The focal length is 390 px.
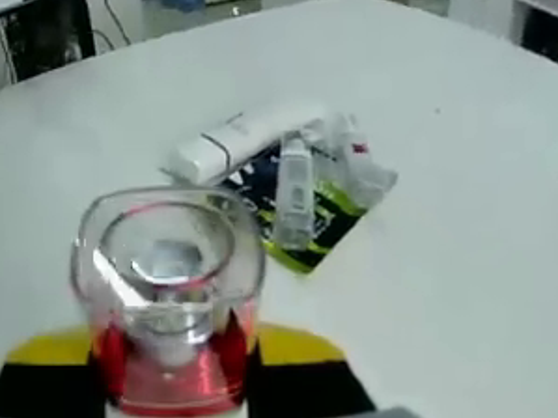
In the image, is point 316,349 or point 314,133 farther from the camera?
point 314,133

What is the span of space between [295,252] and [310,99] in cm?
25.1

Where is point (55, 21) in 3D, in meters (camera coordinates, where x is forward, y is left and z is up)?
(1.683, 1.180, 1.015)

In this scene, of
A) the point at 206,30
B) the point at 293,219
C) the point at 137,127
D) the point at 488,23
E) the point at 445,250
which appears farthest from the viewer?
the point at 488,23

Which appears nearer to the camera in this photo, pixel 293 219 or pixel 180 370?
pixel 180 370

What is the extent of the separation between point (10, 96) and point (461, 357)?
0.610 meters

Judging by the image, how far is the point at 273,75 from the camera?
1.722 ft

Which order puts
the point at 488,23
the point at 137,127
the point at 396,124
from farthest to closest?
1. the point at 488,23
2. the point at 396,124
3. the point at 137,127

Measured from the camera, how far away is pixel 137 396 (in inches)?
3.30

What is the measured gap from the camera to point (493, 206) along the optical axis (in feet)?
1.132

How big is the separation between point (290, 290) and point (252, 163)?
13.8 centimetres

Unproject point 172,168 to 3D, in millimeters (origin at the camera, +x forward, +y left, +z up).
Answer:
(354, 99, 37)

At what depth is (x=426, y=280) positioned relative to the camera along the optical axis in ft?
0.917

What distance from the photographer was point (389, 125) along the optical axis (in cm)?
44.1

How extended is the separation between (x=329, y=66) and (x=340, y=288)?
0.393 m

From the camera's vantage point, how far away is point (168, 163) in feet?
1.179

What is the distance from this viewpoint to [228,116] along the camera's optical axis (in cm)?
43.0

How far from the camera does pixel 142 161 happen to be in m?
0.358

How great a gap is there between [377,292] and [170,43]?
54.4cm

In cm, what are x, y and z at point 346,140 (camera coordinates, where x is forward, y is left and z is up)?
(35.5, -6.3, 6.1)

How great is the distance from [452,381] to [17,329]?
0.286 meters

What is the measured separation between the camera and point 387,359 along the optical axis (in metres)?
0.231

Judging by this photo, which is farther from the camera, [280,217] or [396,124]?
[396,124]
